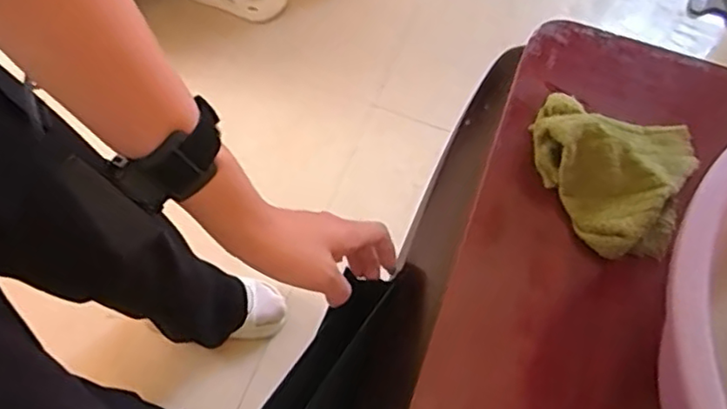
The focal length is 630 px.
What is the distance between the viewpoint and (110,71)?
12.97 inches

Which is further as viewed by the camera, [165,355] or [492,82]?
[165,355]

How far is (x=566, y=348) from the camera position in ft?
1.396

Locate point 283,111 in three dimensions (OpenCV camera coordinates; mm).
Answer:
(-181, -211, 1424)

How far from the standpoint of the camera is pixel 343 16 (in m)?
1.587

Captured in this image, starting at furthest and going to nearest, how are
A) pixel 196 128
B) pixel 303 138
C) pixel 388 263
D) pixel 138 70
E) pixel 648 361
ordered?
pixel 303 138 → pixel 388 263 → pixel 648 361 → pixel 196 128 → pixel 138 70

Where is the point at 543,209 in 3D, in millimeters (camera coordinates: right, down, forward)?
(137, 4, 474)

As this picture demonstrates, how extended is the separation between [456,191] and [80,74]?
12.18 inches

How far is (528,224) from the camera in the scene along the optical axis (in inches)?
18.40

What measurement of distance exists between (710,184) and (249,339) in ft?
3.171

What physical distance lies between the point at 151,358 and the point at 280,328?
235mm

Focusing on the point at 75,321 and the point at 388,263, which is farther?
the point at 75,321

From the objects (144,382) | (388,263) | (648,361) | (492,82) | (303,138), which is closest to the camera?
(648,361)

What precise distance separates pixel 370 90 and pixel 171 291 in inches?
30.33

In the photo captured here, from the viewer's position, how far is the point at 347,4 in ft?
5.261

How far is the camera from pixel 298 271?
0.419m

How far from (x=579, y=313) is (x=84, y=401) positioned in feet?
1.822

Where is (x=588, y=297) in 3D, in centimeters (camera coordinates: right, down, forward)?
(16.0, 6.6, 44.6)

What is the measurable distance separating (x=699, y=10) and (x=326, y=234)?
60.56 inches

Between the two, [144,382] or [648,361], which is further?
[144,382]

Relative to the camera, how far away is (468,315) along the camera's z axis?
43.5 cm

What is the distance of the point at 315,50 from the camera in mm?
1528

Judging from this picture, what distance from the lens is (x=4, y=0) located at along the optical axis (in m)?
0.296
